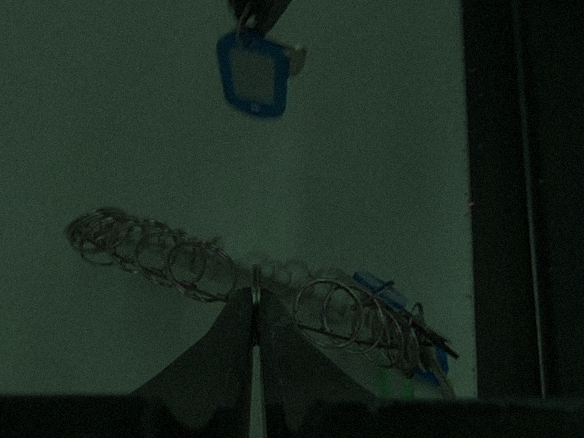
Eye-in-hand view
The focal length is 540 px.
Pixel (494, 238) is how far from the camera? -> Close to 29.2 cm.
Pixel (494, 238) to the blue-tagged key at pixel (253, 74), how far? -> Roughly 18.2 cm.
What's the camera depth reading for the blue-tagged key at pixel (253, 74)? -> 16.7 cm, roughly.
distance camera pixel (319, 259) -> The depth is 29.1 cm.
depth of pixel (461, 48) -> 32.7 cm, roughly.
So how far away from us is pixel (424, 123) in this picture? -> Somewhere near 31.2 cm.
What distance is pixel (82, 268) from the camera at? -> 29.6 cm.
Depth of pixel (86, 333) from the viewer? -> 28.5 cm from the camera.
